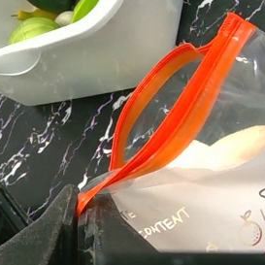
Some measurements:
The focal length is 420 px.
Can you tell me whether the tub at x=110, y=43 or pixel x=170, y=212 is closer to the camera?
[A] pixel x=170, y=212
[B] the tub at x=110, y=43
[A]
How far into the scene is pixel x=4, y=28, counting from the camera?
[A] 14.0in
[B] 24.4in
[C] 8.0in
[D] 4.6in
[B]
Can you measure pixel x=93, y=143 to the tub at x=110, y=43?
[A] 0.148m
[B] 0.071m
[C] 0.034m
[A]
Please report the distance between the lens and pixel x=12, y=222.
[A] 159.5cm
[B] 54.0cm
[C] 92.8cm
[B]
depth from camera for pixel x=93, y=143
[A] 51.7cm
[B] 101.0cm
[A]
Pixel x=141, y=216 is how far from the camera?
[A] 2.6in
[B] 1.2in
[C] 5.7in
[C]
